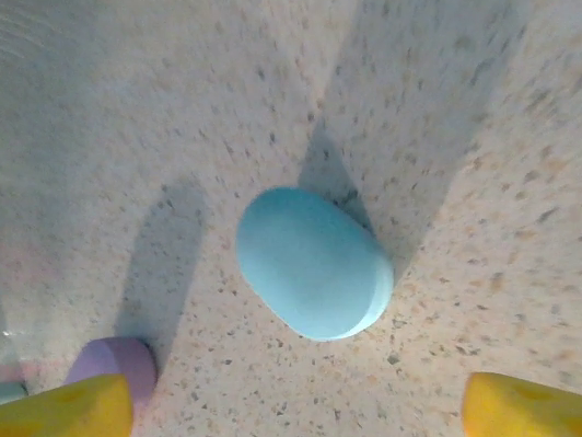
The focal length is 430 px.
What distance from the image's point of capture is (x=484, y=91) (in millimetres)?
141

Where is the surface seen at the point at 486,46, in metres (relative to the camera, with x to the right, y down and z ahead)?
(0.064, -0.056, 0.142)

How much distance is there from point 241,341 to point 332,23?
0.139 m

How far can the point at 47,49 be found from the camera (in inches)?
12.61

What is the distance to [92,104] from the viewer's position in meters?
0.277

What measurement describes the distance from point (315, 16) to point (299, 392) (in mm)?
155

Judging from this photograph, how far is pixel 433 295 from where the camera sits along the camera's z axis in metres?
0.142

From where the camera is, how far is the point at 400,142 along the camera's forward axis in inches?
6.09

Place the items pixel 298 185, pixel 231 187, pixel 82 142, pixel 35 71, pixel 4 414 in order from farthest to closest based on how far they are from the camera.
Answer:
pixel 35 71 > pixel 82 142 > pixel 231 187 > pixel 298 185 > pixel 4 414

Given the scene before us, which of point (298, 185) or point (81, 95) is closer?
point (298, 185)

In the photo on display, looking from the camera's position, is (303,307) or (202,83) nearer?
(303,307)

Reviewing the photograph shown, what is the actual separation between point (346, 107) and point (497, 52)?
55 millimetres

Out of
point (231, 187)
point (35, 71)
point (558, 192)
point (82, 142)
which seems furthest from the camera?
point (35, 71)

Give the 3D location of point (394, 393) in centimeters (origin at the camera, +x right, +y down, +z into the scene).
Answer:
(3.6, 6.1, 14.5)

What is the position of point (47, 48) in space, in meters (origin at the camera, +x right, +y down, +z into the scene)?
(-0.181, -0.126, 0.320)

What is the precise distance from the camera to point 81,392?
0.259 feet

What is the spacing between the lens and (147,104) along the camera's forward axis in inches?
9.58

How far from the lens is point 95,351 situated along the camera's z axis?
205 mm

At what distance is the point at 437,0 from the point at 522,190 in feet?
0.243

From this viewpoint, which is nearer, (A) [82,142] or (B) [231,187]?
(B) [231,187]

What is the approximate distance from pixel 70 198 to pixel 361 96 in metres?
0.210

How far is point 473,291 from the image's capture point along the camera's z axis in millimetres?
135

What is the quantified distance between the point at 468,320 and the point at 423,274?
0.020 metres
